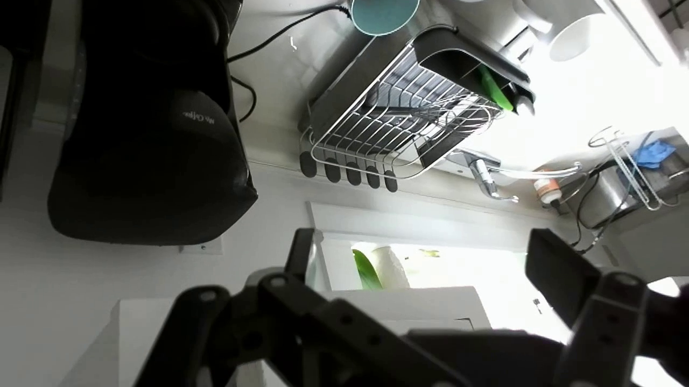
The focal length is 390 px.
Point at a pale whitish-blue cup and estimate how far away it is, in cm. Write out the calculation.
Location: (381, 16)
Edges: (351, 18), (410, 18)
Apparent span = 410 - 351 = 59 px
True span ≈ 7.8 cm
Depth = focal length × true span / apparent span = 390 × 7.8 / 59 = 51.6 cm
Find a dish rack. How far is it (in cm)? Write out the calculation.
Location: (417, 110)
Edges: (316, 161), (487, 47)
Apparent span = √((487 - 316)² + (161 - 47)²) = 206 px
True span ≈ 37.7 cm
Depth = focal length × true span / apparent span = 390 × 37.7 / 206 = 71.4 cm
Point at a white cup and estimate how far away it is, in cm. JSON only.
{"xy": [561, 19], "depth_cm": 60.2}
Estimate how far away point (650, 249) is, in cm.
195.2
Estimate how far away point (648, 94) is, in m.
1.086
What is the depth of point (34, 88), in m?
0.528
